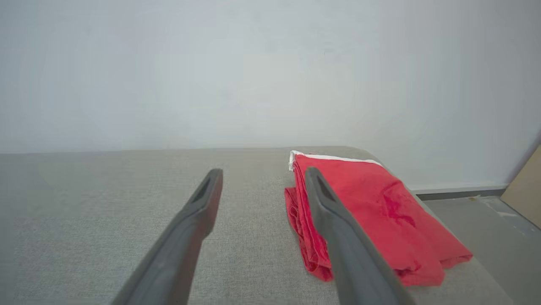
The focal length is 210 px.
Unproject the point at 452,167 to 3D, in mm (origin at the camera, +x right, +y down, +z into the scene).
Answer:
(689, 0, 775)

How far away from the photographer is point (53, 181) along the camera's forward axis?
1.108 feet

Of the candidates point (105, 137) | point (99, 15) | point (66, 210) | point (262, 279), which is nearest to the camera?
point (262, 279)

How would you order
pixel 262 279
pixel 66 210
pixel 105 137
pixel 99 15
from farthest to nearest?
pixel 105 137 > pixel 99 15 > pixel 66 210 > pixel 262 279

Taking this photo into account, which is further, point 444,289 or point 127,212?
point 127,212

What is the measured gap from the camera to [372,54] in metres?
0.54

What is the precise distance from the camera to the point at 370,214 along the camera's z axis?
25.3cm

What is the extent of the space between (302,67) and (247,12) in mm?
181

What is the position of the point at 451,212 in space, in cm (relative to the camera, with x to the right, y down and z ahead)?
(73.9, 18.3, 83.4)

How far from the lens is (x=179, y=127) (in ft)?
1.95

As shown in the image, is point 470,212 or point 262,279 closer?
point 262,279

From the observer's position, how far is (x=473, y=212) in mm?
842

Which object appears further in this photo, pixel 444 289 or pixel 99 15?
pixel 99 15

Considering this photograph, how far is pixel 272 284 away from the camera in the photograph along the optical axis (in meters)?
0.22

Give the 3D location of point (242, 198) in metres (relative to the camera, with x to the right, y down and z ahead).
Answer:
(-0.046, 0.046, 0.323)

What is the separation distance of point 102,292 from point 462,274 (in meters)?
0.40

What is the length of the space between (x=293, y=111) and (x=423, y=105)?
40.8cm

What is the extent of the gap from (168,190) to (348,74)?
0.53m

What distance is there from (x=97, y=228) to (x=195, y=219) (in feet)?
0.91

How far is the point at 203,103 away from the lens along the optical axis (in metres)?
0.57

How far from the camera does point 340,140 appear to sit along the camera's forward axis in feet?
2.17

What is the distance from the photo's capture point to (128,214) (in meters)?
0.28

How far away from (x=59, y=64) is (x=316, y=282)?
0.74 metres
